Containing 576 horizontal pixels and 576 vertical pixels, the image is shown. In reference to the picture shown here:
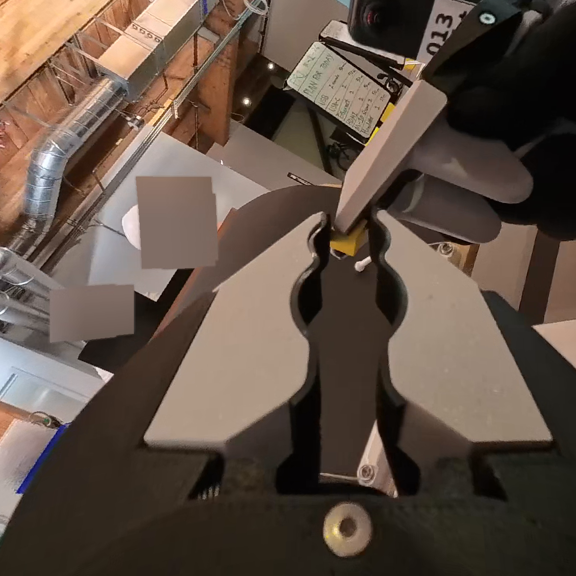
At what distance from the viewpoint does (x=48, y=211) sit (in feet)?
11.08

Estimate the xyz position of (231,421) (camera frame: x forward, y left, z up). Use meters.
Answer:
(0.070, 0.008, -0.022)

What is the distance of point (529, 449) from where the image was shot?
5.9cm

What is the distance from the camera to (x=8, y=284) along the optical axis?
3.41 m

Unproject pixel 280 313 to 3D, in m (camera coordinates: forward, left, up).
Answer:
(0.090, 0.001, -0.005)

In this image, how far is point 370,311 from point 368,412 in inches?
3.50

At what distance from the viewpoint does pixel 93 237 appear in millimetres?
4560

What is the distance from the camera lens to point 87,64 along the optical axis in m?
3.77

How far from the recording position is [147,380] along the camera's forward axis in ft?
0.26

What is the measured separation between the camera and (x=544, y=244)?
47.0 cm

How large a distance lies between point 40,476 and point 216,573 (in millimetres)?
33

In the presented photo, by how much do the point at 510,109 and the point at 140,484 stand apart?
0.16m

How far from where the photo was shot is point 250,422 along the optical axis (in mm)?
69

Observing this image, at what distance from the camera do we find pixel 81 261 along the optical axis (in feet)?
14.71

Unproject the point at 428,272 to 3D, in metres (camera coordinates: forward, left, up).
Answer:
(0.096, -0.037, 0.004)
